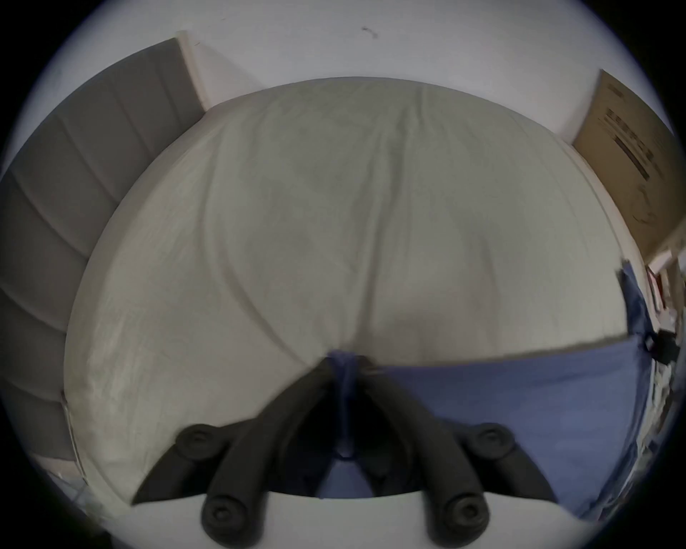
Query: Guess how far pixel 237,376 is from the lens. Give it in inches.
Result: 4.2 inches, roughly.
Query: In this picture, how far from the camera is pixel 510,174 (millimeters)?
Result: 182 millimeters or so.
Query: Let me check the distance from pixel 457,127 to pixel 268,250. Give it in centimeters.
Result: roughly 34.0 centimeters
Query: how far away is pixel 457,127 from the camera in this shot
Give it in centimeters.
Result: Roughly 23.7 centimeters from the viewpoint.
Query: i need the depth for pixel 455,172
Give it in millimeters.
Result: Pixel 455,172 sits about 179 millimeters away.
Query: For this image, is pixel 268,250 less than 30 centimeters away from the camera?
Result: yes
